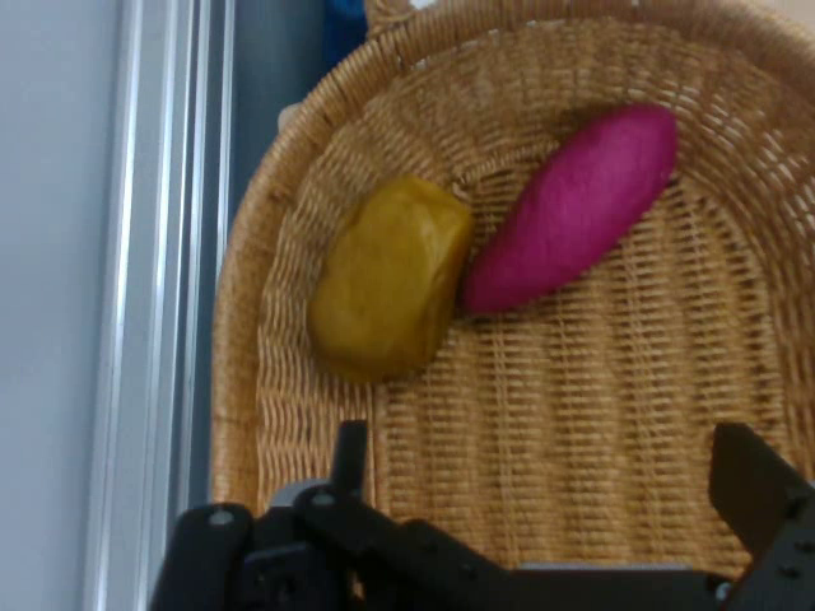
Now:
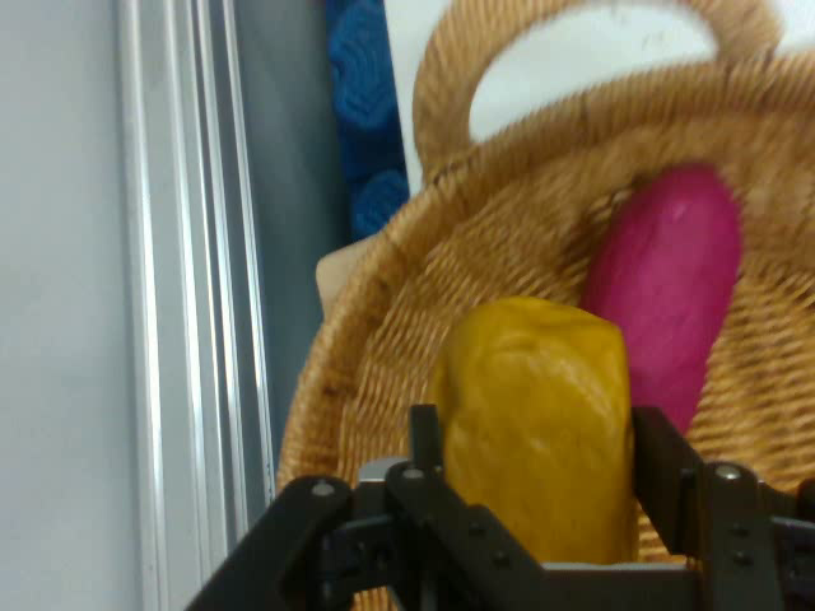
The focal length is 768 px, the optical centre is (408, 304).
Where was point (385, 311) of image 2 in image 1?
[327, 142]
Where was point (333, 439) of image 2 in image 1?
[271, 239]
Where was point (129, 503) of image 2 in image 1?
[94, 302]
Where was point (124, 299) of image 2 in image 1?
[108, 128]
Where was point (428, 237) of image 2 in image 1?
[369, 86]
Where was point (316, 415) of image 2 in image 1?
[260, 215]
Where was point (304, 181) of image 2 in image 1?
[287, 61]
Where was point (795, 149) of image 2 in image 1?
[660, 55]
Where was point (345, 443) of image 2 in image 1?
[281, 245]
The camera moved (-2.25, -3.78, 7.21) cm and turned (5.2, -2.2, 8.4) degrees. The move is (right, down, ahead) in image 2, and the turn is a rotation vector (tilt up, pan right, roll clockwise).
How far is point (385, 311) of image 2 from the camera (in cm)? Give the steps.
Match in image 1: (327, 142)
Lens distortion: small
With the camera's turn undone = (327, 142) rotated by (-5.2, 2.2, -8.4) degrees = (340, 225)
Shift in y = 225 - 311 = -86 px
Pixels from centre = 225 - 304 = -79 px
Depth = (focal length * move down - pixels from centre * move ahead) / shift = (768 * (-3.78) - (-79) * 7.21) / (-86) = (-2903.04 - (-569.59)) / (-86) = -2333.45 / (-86) = 27.1 cm
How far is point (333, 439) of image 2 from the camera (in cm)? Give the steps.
Match in image 1: (271, 239)
Lens distortion: small
With the camera's turn undone = (271, 239) rotated by (-5.2, 2.2, -8.4) degrees = (299, 327)
Shift in y = 327 - 439 = -112 px
Pixels from centre = 327 - 304 = 23 px
Depth = (focal length * move down - pixels from centre * move ahead) / shift = (768 * (-3.78) - 23 * 7.21) / (-112) = (-2903.04 - 165.83) / (-112) = -3068.87 / (-112) = 27.4 cm
